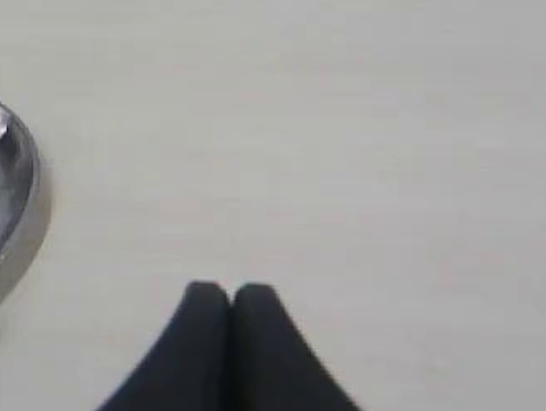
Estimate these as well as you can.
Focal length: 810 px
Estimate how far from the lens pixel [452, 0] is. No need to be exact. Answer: 60 cm
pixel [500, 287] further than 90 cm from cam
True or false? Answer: false
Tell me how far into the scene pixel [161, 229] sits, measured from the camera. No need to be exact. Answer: 41 cm
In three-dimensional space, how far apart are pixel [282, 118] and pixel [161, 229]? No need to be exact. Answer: 12 cm
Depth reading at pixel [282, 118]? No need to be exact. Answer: 48 cm
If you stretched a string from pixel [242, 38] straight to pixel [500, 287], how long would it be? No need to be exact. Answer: 27 cm
